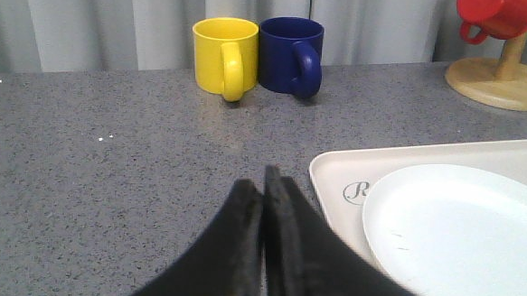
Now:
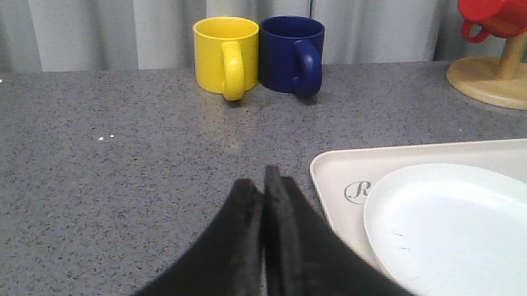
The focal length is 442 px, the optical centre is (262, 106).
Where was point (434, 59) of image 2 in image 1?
[433, 60]
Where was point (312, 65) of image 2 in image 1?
[311, 66]
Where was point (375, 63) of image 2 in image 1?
[374, 64]
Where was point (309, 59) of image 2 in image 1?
[308, 59]
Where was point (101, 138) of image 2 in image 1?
[101, 138]
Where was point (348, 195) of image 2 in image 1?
[347, 195]
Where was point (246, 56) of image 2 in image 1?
[245, 57]
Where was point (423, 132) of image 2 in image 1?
[422, 133]
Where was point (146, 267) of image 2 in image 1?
[146, 267]
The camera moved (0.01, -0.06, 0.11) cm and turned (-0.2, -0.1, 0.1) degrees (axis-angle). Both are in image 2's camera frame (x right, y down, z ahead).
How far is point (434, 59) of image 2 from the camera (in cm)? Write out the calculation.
Same point in image 1: (433, 60)
Lens distortion: small
Without the rotation = (433, 60) rotated by (0.2, 0.1, -0.1) degrees = (434, 58)
Disparity in y = 58 - 59 = -1 px, too small to triangulate
Estimated depth: about 72.5 cm
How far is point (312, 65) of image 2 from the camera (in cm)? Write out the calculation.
Same point in image 1: (311, 66)
Lens distortion: small
Without the rotation = (311, 66) rotated by (0.2, 0.1, -0.1) degrees = (312, 64)
Disparity in y = 64 - 65 = -1 px, too small to triangulate
Estimated depth: about 54.8 cm
